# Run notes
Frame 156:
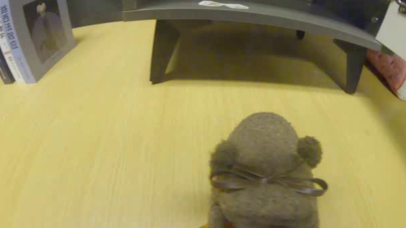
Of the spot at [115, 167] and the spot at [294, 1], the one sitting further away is the spot at [294, 1].
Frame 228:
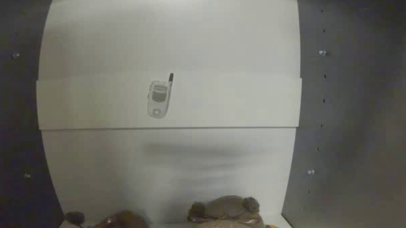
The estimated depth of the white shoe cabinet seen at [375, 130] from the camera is 137 millimeters.
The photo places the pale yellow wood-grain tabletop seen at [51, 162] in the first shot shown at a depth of 223 millimeters.
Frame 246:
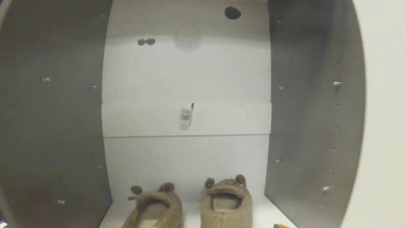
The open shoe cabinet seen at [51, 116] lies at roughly 215 millimeters from the camera.
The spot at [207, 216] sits 250 millimeters from the camera.
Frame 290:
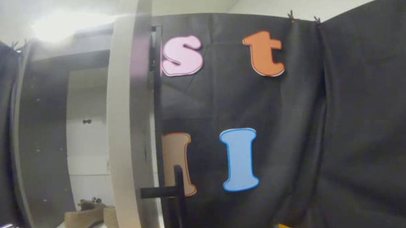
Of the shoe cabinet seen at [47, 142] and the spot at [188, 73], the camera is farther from the spot at [188, 73].
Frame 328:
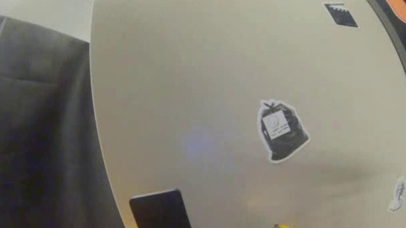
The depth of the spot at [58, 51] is 825 millimeters.
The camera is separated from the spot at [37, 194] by 512 millimeters.
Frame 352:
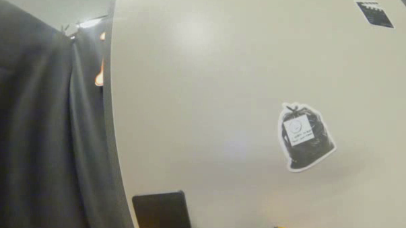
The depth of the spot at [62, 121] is 697 millimeters.
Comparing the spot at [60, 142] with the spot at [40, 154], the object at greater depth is the spot at [60, 142].
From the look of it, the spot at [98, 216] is 600 millimeters from the camera.
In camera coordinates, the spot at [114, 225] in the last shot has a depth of 591 millimeters.
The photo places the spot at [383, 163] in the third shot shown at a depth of 155 millimeters.
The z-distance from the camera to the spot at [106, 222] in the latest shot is 593 millimeters.
